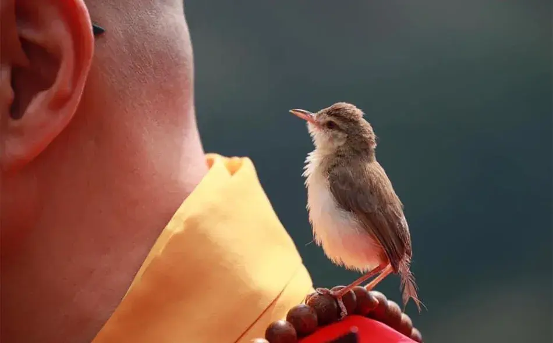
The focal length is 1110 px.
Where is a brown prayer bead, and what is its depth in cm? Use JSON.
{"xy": [324, 308], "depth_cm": 45.7}
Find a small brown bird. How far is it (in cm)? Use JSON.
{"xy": [354, 202], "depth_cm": 46.1}
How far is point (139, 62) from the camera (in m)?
0.47
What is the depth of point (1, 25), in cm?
43.5
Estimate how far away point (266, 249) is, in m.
0.49
